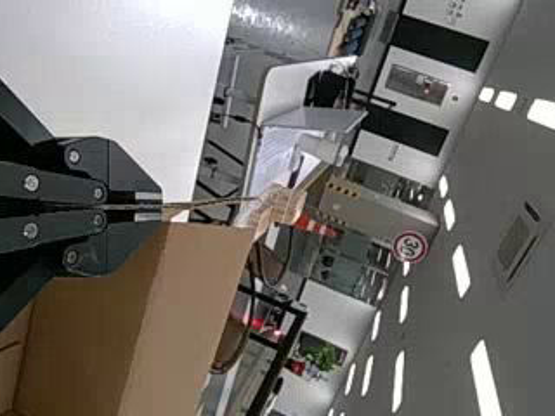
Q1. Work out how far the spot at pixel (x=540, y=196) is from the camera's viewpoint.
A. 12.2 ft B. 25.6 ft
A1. A. 12.2 ft

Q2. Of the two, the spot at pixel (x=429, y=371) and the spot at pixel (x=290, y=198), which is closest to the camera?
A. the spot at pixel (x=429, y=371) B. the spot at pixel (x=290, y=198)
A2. B. the spot at pixel (x=290, y=198)

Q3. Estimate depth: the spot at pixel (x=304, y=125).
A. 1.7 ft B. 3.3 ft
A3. B. 3.3 ft

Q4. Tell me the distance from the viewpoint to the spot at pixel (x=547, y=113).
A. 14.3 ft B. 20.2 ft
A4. A. 14.3 ft

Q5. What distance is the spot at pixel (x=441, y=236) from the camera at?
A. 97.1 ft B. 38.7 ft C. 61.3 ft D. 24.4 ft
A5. D. 24.4 ft

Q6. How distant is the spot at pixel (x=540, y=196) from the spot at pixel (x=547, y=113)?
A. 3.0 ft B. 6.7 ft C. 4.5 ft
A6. C. 4.5 ft

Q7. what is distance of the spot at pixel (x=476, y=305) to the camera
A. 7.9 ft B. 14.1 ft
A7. B. 14.1 ft

